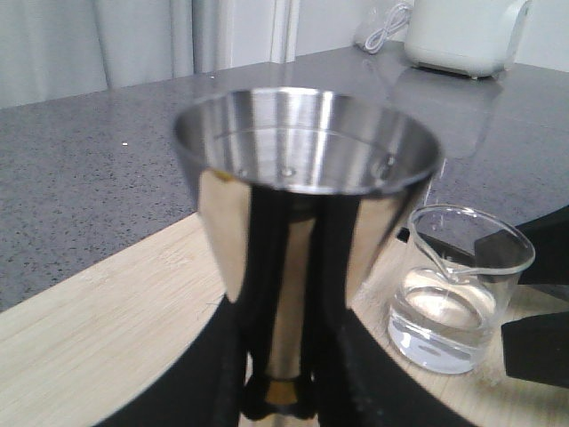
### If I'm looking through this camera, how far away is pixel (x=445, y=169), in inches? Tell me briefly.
Approximately 18.0 inches.

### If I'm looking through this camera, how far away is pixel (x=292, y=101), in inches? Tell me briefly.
Approximately 4.3 inches.

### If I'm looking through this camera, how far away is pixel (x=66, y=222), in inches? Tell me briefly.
Approximately 12.0 inches.

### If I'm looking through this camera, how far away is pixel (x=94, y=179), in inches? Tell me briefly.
Approximately 14.4 inches.

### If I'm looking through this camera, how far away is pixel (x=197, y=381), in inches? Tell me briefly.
Approximately 2.8 inches.

